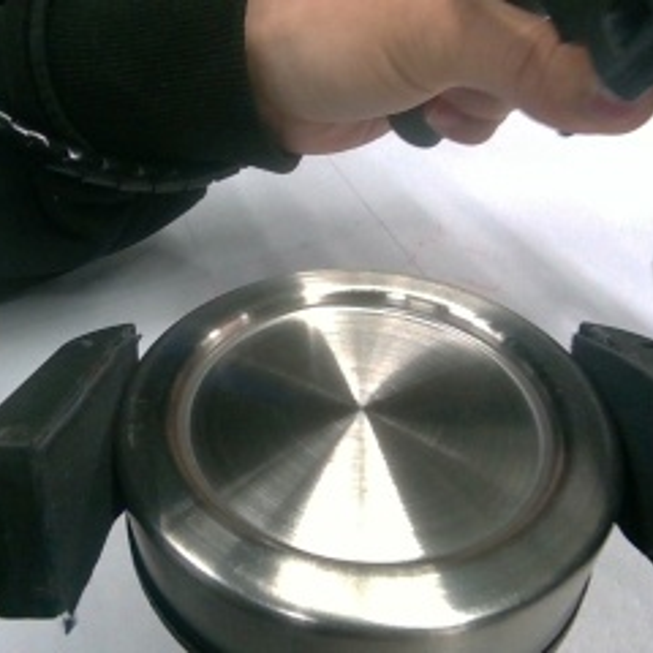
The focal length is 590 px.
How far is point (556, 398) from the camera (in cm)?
8.1
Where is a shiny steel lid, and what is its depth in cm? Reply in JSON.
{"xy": [368, 450], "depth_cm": 7.6}
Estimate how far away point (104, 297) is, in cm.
27.7
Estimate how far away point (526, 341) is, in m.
0.09
